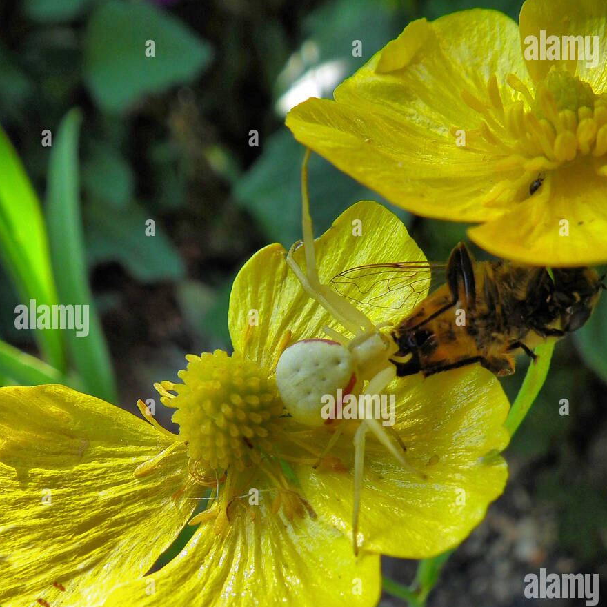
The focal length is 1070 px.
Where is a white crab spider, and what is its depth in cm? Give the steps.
Location: (336, 361)
Opposite edges: (307, 154), (356, 550)
Size in pixels = √((356 - 307)² + (550 - 154)²) = 399 px
Physical size ≈ 2.1 cm
Distance = focal length × physical size / size in pixels = 1070 × 2.1 / 399 = 5.6 cm
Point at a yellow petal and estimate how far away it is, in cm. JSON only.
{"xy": [236, 606], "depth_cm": 5.9}
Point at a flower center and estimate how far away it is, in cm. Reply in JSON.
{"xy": [561, 125], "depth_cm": 6.3}
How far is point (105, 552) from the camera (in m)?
0.064
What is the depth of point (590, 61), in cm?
6.9
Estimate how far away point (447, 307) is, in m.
0.056
